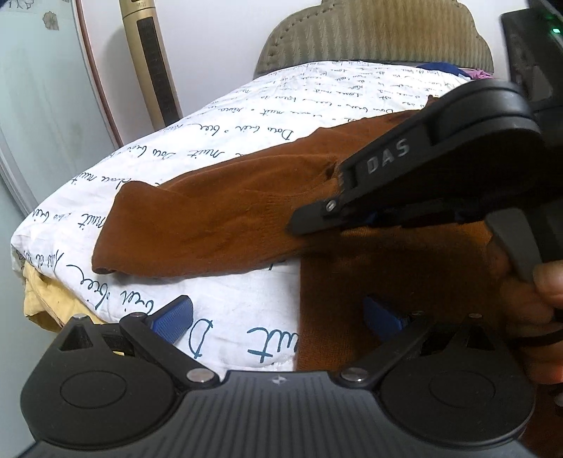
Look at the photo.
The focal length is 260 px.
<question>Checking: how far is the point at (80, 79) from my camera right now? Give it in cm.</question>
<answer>approximately 68.4 centimeters</answer>
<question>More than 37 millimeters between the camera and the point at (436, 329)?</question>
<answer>yes</answer>
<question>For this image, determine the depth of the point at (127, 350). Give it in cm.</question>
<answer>approximately 8.3 centimeters</answer>
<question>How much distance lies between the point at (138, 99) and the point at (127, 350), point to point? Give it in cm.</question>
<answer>approximately 126.1 centimeters</answer>
